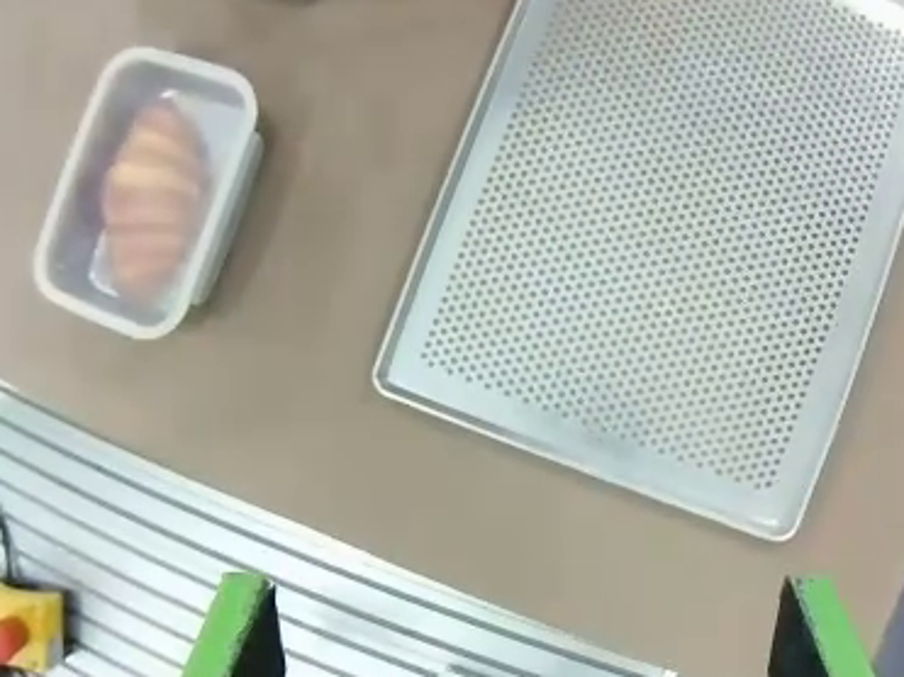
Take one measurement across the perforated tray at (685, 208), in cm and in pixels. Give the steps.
Real size ≈ 31.1 cm
Edges: (466, 124), (886, 282)
Size in pixels = √((886 − 466)² + (282 − 124)²) = 449 px
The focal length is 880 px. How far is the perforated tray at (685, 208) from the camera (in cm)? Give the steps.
Distance from the camera = focal length × real size ÷ size in pixels = 880 × 31.1 ÷ 449 = 61.0 cm
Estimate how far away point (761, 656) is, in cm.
57.9
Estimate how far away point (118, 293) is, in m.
0.61
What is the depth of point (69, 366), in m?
0.62
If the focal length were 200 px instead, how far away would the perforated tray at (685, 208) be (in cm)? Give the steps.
Distance from the camera = focal length × real size ÷ size in pixels = 200 × 31.1 ÷ 449 = 13.9 cm
